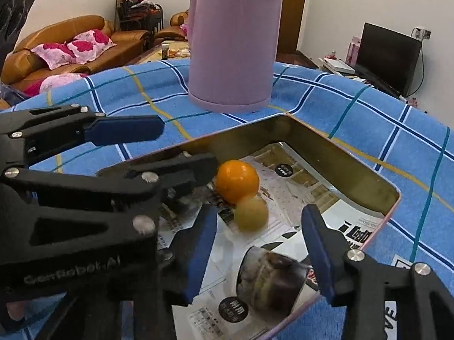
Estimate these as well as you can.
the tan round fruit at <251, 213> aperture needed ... 2.6 cm
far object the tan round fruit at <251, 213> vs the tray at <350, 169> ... the tray
